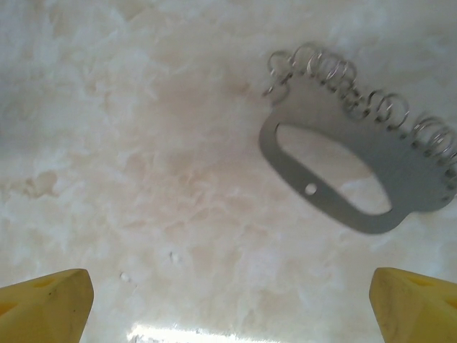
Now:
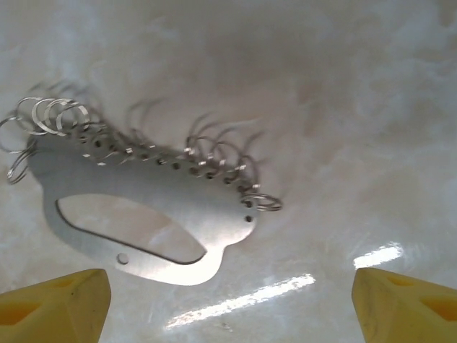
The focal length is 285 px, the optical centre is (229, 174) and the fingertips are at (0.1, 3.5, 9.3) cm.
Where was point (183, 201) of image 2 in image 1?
[392, 165]
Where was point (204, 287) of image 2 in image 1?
[371, 239]
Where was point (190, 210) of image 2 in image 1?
[395, 173]
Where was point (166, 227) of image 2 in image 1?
[364, 179]
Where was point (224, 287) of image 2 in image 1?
[390, 247]
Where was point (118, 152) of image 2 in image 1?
[358, 109]
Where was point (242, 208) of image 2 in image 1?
[442, 188]
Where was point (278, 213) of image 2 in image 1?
out of view
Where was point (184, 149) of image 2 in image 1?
[414, 127]
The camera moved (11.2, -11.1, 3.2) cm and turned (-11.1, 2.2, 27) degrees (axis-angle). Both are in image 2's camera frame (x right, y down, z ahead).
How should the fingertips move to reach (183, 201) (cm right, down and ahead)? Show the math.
Match in image 1: (392, 165)
Lens distortion: small
With the camera's turn undone = (392, 165) rotated by (11.1, -2.2, -27) degrees = (351, 38)
Shift in x = 351 - 183 = 168 px
Pixels from centre = 351 - 229 = 122 px
Depth = (focal length · move right - pixels from centre · move ahead) / shift = (285 · 11.2 - 122 · 3.2) / 168 = (3192 - 390.4) / 168 = 2801.6 / 168 = 16.7 cm
Right of the camera = (x - centre x) · depth / focal length = (183 - 229) · 16.7 / 285 = -2.7 cm
Down from the camera = (y - centre y) · depth / focal length = (201 - 174) · 16.7 / 285 = 1.6 cm
From the fingertips = (right, down, depth) - fingertips = (-2.7, 1.6, 16.7) - (0.1, 3.5, 9.3) = (-2.8, -1.9, 7.4) cm
Would the fingertips close on that exact spot? no
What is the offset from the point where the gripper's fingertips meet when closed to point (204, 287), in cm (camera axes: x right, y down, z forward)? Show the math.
Match in image 1: (371, 239)
Lens distortion: small
With the camera's turn undone = (371, 239) rotated by (11.1, -2.2, -27) degrees = (359, 117)
Shift in y = 117 - 287 = -170 px
Pixels from centre = 117 - 174 = -57 px
Depth = (focal length · move down - pixels from centre · move ahead) / shift = (285 · (-11.1) - (-57) · 3.2) / (-170) = (-3163.5 - (-182.4)) / (-170) = -2981.1 / (-170) = 17.5 cm
Right of the camera = (x - centre x) · depth / focal length = (204 - 229) · 17.5 / 285 = -1.5 cm
Down from the camera = (y - centre y) · depth / focal length = (287 - 174) · 17.5 / 285 = 6.9 cm
From the fingertips = (right, down, depth) - fingertips = (-1.5, 6.9, 17.5) - (0.1, 3.5, 9.3) = (-1.6, 3.4, 8.2) cm
Would the fingertips close on that exact spot? no
